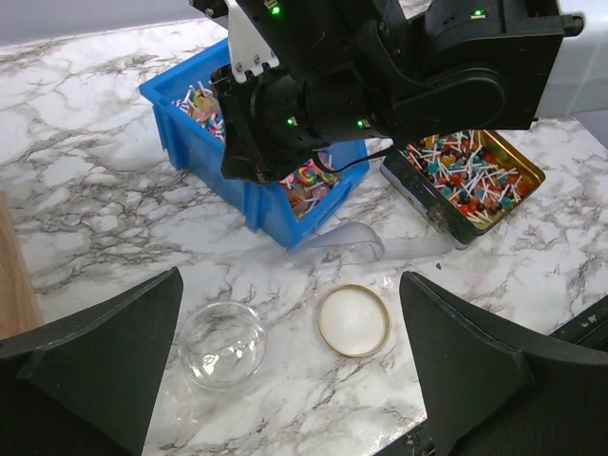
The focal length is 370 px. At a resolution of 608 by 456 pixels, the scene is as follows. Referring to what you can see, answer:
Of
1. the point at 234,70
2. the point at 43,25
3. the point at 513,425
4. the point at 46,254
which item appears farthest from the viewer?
the point at 43,25

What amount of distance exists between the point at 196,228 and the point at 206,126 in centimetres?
12.4

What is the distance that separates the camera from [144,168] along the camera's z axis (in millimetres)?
486

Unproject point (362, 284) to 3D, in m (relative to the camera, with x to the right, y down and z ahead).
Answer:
(0.068, 0.064, 0.460)

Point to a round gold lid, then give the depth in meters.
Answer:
(351, 320), 0.435 meters

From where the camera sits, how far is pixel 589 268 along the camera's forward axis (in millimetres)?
532

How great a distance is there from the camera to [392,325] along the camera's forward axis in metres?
0.44

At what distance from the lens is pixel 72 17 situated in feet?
1.87

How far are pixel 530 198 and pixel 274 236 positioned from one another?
41.3cm

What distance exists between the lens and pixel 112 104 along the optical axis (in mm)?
529

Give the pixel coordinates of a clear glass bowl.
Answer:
(220,345)

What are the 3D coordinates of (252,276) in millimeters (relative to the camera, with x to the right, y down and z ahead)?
(-65, 52, 441)

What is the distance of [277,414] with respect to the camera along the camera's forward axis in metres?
0.38

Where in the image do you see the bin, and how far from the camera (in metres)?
[204, 157], 0.427 metres

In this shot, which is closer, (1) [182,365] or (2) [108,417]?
(2) [108,417]

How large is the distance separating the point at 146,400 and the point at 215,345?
0.29 m

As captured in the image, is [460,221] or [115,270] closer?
[115,270]

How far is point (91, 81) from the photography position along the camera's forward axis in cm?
54.3

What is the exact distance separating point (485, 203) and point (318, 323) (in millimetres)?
307

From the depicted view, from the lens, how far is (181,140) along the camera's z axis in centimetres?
43.6
